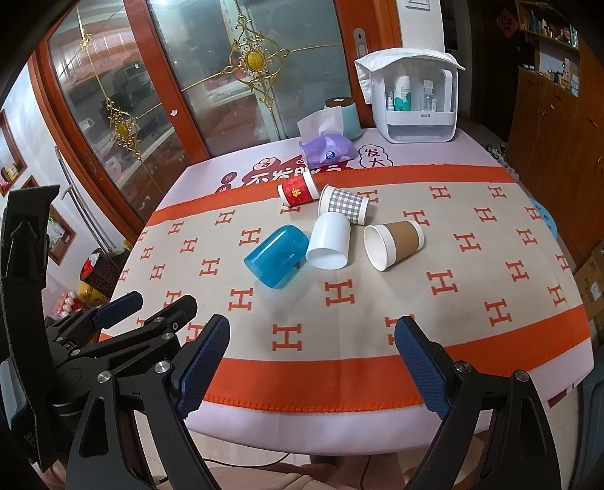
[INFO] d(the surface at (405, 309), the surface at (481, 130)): 130 inches.
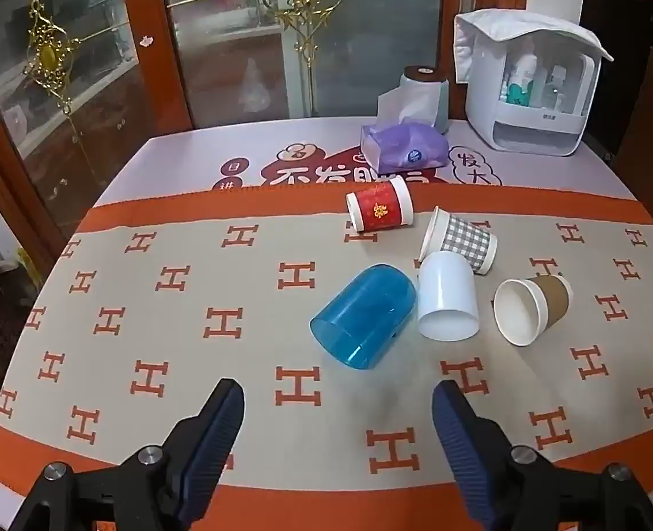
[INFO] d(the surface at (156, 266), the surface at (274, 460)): 13 inches.
